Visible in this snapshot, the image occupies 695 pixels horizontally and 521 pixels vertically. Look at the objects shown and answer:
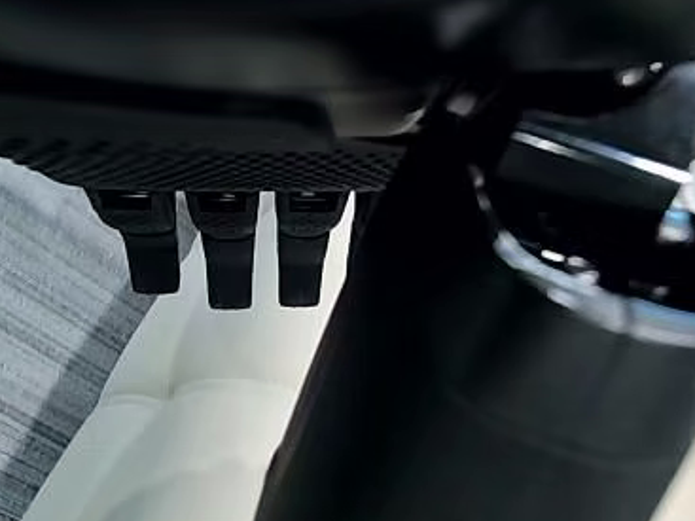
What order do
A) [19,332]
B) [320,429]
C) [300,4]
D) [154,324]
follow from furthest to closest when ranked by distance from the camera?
[19,332] > [154,324] > [320,429] > [300,4]

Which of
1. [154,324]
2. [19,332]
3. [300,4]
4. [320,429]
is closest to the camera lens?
[300,4]

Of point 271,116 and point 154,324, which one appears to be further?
point 154,324

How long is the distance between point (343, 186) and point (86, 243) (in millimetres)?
646

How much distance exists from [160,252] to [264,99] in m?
0.10

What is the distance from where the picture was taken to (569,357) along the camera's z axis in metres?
0.05

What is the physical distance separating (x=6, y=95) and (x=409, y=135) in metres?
0.05

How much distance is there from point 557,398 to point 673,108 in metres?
0.03

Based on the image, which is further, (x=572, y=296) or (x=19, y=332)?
(x=19, y=332)

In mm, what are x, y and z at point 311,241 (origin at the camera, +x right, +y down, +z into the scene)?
(-9, -5, 145)

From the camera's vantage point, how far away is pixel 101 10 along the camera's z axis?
50 millimetres

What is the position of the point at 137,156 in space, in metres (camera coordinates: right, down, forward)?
(-0.029, -0.014, 0.076)

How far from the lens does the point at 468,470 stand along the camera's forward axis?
0.06 metres

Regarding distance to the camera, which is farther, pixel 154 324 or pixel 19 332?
pixel 19 332

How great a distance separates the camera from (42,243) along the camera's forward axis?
624 mm

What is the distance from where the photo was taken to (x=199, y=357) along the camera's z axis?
1.239 ft

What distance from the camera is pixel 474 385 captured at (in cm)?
5.7

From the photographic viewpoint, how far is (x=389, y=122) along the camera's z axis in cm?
6.6

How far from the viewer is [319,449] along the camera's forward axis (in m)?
0.07

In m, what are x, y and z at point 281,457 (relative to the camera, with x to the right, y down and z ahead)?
(-0.009, 0.027, 0.080)

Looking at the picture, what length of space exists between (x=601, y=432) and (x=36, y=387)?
65.9 cm

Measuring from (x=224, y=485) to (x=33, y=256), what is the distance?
436 mm

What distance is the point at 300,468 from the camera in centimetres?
7.3
